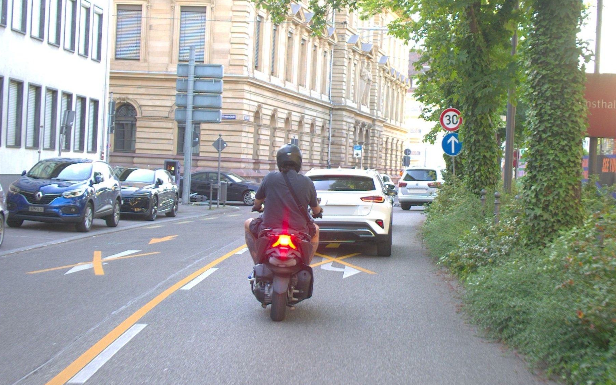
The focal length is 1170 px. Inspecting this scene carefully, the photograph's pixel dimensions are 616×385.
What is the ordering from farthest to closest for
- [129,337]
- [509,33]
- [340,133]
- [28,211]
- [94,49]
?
[340,133], [94,49], [28,211], [509,33], [129,337]

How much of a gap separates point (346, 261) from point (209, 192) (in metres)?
26.6

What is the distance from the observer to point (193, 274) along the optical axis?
1565 centimetres

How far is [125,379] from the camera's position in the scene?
8115 mm

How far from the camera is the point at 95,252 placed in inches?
761

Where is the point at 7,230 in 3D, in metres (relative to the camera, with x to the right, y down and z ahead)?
(-5.10, 0.65, 19.77)

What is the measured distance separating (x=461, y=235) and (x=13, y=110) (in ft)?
66.3

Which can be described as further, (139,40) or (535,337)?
(139,40)

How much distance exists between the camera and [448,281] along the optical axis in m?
15.4

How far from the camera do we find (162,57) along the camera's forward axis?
5805 cm

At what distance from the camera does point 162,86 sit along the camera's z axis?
190 ft

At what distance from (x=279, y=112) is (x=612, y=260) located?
5346 centimetres

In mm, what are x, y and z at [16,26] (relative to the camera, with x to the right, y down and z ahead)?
(-8461, -4793, 33795)

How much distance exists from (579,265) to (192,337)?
11.0 ft

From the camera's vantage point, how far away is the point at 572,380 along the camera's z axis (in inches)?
309

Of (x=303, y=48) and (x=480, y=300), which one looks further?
(x=303, y=48)

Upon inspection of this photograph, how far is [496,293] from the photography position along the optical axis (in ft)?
35.0

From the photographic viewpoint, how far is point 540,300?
9561 millimetres

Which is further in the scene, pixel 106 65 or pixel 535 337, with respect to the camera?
pixel 106 65

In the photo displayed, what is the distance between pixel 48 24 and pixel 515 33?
63.5 feet

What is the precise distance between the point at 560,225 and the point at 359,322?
2850 millimetres

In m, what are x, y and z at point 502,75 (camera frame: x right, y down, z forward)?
(3.58, -2.14, 21.46)

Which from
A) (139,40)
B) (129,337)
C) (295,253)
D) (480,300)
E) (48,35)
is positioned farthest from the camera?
(139,40)
